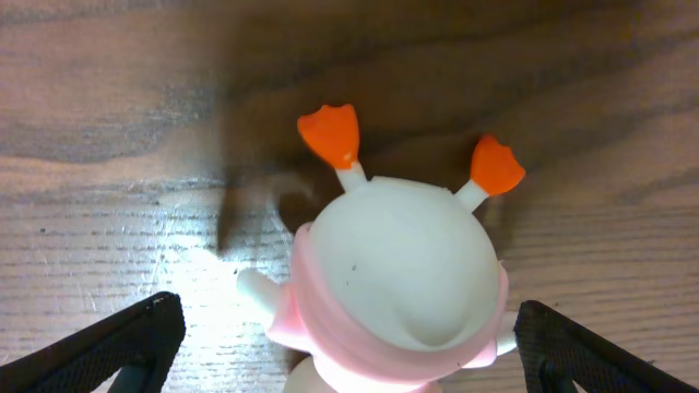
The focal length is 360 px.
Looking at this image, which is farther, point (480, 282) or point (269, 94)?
point (269, 94)

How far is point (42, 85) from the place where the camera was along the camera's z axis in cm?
9.8

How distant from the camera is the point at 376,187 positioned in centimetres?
8.6

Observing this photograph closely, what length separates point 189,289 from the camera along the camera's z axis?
119 millimetres

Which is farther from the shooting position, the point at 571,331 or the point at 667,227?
the point at 667,227

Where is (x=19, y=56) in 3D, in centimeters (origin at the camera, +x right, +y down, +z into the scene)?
(-8.9, -3.8, 9.6)

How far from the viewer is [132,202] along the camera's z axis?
0.109m

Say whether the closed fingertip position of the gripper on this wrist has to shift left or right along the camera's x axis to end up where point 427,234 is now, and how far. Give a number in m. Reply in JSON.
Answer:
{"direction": "right", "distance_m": 0.018}

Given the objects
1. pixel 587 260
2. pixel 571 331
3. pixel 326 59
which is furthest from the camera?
pixel 587 260

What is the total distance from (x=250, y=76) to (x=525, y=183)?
8.9 cm

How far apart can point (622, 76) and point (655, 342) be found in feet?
0.330

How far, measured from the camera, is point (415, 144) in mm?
106

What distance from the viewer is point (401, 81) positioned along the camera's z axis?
0.330 ft

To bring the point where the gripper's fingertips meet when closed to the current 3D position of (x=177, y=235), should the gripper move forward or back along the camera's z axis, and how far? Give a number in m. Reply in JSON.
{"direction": "forward", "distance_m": 0.018}

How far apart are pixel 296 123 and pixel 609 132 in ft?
0.311

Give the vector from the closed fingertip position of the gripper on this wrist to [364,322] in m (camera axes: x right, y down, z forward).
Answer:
(0.004, -0.008, -0.020)

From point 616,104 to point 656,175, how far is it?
0.029m

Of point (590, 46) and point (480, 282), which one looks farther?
point (590, 46)

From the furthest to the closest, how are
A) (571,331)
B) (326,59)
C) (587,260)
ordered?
(587,260) > (326,59) > (571,331)

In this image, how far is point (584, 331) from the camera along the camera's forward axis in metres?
0.074

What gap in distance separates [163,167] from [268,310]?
54mm

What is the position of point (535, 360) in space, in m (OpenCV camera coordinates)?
(0.046, 0.041, 0.086)

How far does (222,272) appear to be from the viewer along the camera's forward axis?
117 mm

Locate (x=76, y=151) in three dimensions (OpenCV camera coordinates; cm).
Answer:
(-8.0, -1.3, 10.4)

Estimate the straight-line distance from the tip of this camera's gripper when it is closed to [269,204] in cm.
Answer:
4.3

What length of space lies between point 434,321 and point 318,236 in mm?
32

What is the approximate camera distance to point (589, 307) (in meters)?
0.126
